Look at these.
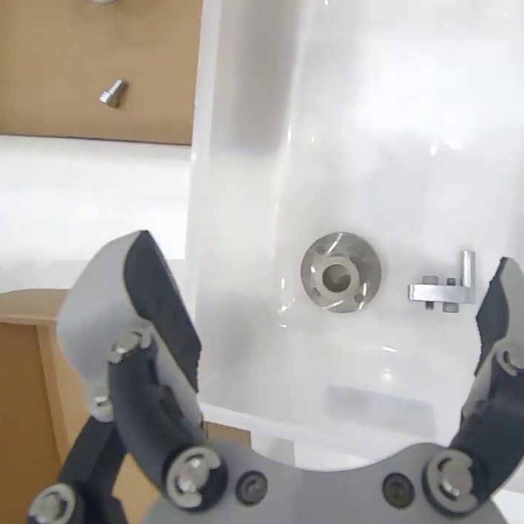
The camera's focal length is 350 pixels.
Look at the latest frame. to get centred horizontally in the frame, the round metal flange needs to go left.
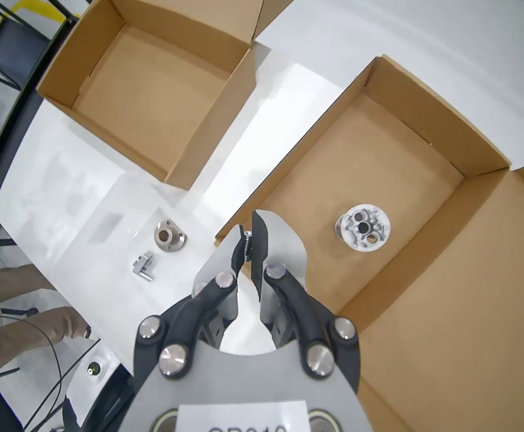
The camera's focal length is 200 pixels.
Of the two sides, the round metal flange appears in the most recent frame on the left.
